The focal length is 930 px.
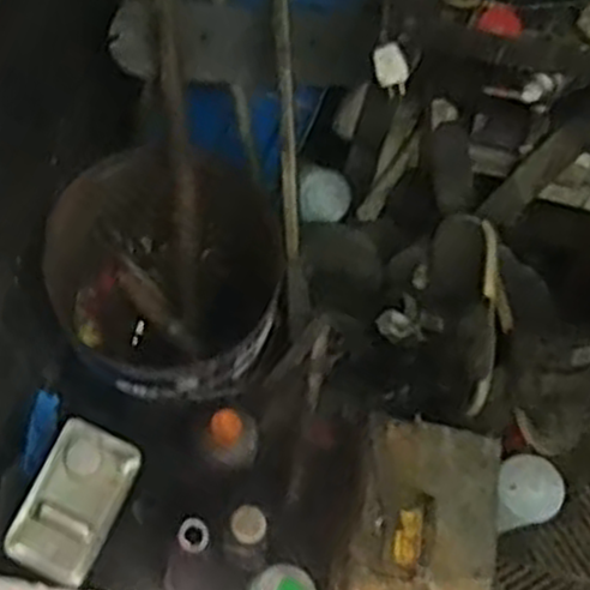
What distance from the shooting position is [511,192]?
133.2 centimetres

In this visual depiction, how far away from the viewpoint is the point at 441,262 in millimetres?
1286

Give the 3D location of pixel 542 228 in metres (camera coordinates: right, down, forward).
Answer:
(0.341, -0.094, 1.354)

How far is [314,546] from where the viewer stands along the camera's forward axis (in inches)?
48.81

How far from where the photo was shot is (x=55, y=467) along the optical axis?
107.4 cm

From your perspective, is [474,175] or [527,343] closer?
[527,343]

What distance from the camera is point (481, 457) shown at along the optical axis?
119.8 cm

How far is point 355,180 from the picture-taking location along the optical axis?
128.0 cm

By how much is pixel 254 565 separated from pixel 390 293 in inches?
16.15

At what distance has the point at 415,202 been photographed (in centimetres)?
136.9

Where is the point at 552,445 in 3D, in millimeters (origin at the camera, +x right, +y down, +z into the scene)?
(321, 190, 1237)

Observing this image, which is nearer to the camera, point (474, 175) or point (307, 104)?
point (307, 104)

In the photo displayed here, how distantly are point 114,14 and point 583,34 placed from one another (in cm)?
51.1

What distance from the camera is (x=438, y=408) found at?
1192 mm

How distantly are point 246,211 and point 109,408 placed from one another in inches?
13.62

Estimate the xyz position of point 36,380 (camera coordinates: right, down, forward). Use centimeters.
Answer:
(-36.6, 12.2, 127.7)

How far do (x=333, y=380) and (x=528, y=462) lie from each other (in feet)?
0.850

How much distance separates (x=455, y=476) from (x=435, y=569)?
0.114m

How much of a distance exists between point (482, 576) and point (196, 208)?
0.560 meters

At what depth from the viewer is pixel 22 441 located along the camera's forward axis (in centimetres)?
122.4
